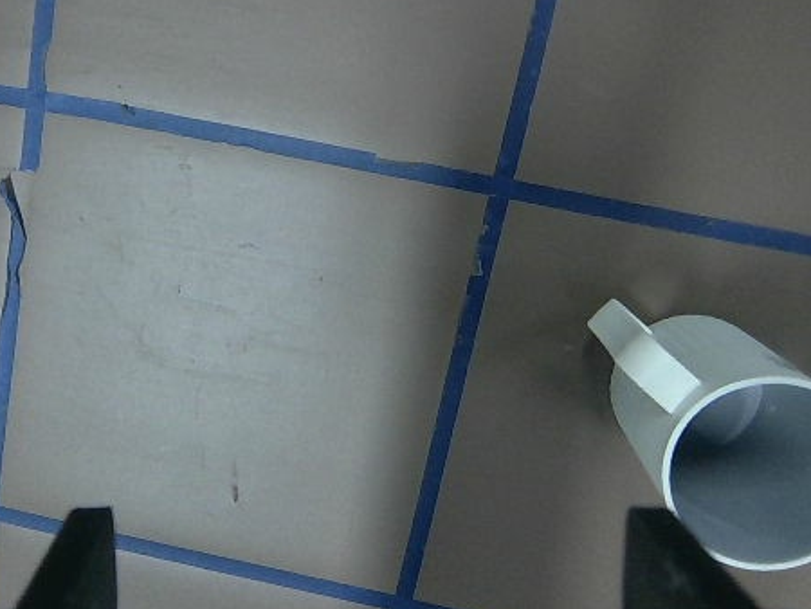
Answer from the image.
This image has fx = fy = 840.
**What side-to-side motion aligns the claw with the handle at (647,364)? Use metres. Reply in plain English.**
Taken left-right from the claw, the handle at (647,364) is located 0.130 meters right.

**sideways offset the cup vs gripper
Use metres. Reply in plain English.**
The TCP must translate sideways to align with the cup, by 0.206 meters right.

